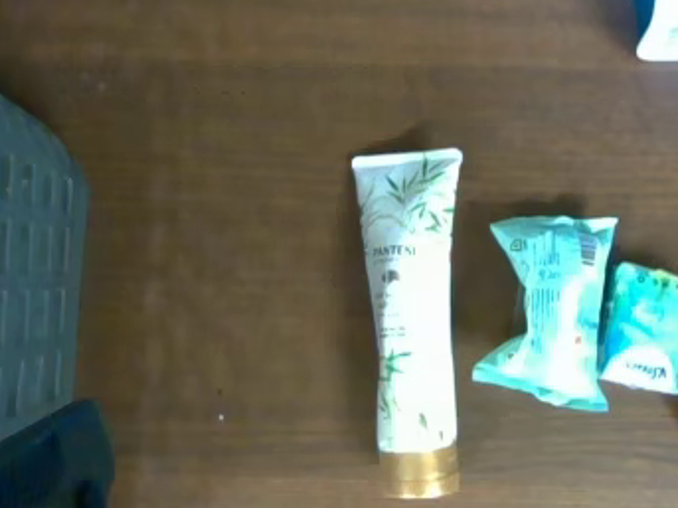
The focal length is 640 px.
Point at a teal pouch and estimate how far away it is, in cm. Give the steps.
Location: (542, 364)
Edge pixels: (539, 397), (548, 218)
Size in pixels = √((548 − 539)² + (397 − 218)²) = 179 px
Actual size ≈ 11.1 cm
Depth = focal length × actual size ÷ size in pixels = 640 × 11.1 ÷ 179 = 39.7 cm
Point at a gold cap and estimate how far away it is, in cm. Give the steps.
Location: (420, 473)
Edge pixels: (383, 478), (457, 470)
Size in pixels = √((457 − 383)² + (478 − 470)²) = 74 px
Actual size ≈ 4.5 cm
Depth = focal length × actual size ÷ size in pixels = 640 × 4.5 ÷ 74 = 38.9 cm
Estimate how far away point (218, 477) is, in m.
0.417
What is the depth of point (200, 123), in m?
0.446
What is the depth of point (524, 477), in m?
0.421
